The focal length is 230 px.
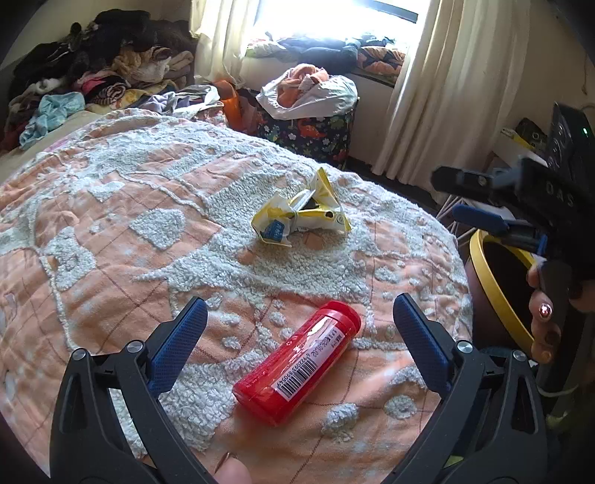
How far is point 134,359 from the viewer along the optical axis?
0.054 m

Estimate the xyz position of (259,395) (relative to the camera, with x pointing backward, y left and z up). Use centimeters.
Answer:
(-9.0, 1.8, -7.6)

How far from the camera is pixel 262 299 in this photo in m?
0.163

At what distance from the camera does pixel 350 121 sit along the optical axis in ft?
3.452

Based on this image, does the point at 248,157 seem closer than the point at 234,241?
No

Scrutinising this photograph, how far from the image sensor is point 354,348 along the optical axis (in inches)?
5.86

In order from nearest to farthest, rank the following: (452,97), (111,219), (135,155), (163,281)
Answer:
1. (163,281)
2. (111,219)
3. (135,155)
4. (452,97)

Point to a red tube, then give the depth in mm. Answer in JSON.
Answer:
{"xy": [297, 363], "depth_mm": 109}

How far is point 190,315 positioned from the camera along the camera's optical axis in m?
0.089

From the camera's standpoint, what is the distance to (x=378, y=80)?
1.063 m

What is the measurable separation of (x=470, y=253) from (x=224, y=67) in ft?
5.439

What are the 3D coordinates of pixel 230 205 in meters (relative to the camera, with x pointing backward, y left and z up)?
(-0.228, 0.068, 0.032)

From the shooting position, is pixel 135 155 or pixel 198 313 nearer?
pixel 198 313

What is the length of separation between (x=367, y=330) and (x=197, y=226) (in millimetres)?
170

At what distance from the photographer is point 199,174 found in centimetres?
24.9

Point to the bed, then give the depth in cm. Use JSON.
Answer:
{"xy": [111, 230], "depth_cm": 16.7}

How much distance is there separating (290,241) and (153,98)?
1.280 metres

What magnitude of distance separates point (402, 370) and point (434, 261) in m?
0.148

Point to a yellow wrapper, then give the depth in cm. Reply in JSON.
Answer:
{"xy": [297, 212], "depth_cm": 20.9}

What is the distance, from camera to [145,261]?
15.4cm
